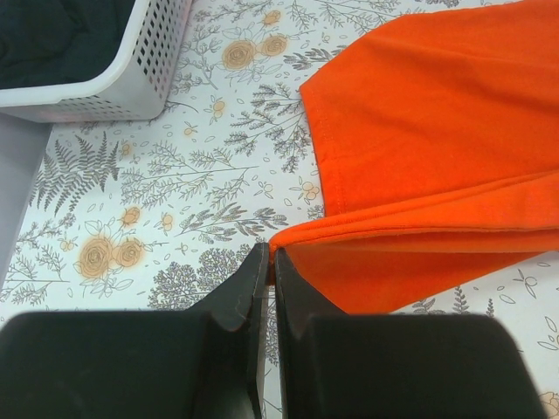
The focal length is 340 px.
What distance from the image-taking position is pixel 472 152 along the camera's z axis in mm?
258

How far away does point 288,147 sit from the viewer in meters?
0.323

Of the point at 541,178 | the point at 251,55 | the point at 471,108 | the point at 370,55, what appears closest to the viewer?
the point at 541,178

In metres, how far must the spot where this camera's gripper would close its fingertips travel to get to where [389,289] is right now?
0.135

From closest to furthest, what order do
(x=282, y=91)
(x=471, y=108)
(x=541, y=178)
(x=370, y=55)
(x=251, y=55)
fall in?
(x=541, y=178) → (x=471, y=108) → (x=370, y=55) → (x=282, y=91) → (x=251, y=55)

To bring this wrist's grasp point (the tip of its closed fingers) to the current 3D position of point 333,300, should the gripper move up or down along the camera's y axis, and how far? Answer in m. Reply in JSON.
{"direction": "down", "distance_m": 0.045}

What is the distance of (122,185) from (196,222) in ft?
0.341

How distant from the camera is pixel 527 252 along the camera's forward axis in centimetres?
24.2

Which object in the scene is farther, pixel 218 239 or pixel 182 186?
pixel 182 186

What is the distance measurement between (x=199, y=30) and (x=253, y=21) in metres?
0.068

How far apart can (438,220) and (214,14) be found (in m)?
0.353

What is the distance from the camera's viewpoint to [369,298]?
0.247 m

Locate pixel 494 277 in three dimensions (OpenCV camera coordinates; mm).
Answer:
(161, 47, 245)

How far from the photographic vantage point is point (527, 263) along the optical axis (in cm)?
24.2

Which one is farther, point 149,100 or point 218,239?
point 149,100

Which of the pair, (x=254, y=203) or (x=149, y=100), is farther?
(x=149, y=100)

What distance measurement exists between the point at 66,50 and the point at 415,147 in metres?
0.330

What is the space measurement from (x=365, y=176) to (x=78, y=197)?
0.311 m

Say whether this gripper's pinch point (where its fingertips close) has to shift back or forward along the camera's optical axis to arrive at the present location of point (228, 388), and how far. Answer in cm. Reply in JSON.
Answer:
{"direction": "back", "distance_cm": 10.1}

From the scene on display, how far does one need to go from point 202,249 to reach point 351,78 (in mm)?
206

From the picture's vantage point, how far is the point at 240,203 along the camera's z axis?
0.321 m

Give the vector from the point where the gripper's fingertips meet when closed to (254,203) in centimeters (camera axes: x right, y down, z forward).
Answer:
(-1.5, -2.6, 16.7)

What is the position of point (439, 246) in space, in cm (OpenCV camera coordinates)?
(11.1, 2.3, 22.6)

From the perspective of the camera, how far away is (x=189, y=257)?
0.319 meters

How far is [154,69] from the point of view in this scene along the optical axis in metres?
0.334

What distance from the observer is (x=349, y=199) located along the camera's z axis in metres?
0.275

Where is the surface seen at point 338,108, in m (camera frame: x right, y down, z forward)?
(0.058, -0.092, 0.304)
